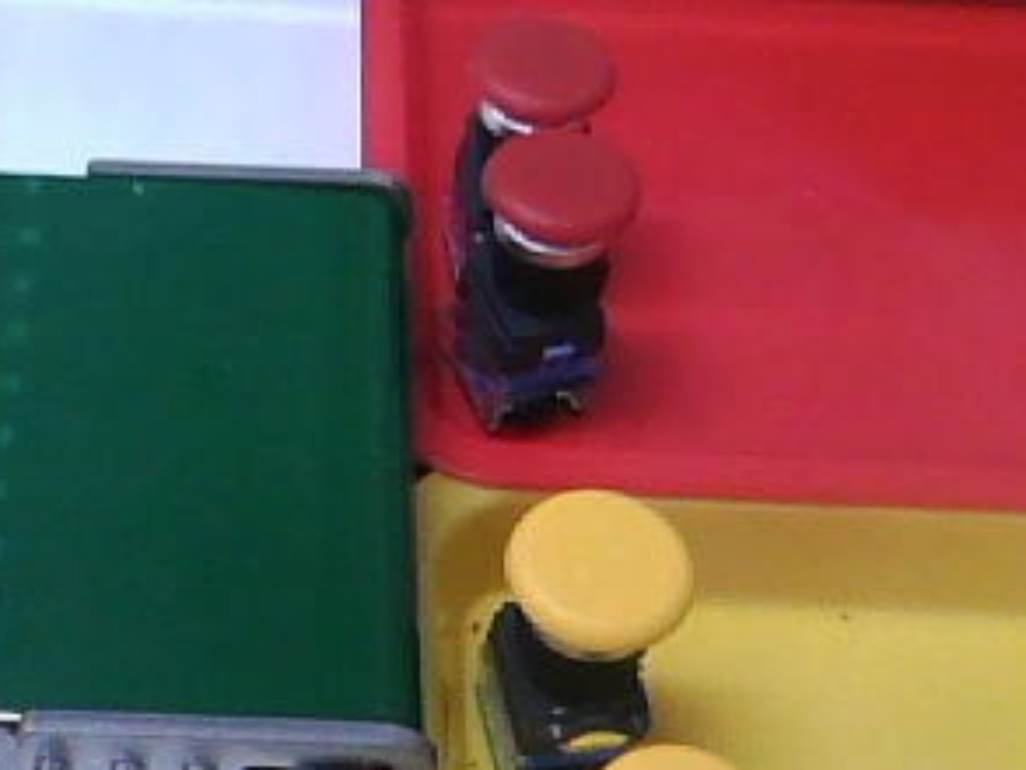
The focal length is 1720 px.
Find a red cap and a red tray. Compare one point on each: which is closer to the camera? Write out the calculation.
Red cap: at (548, 71), depth ≈ 43.3 cm
Red tray: at (1024, 222), depth ≈ 51.5 cm
Depths: 43.3 < 51.5
Closer: red cap
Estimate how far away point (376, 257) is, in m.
0.405
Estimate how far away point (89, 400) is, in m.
0.373
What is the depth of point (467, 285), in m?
0.451
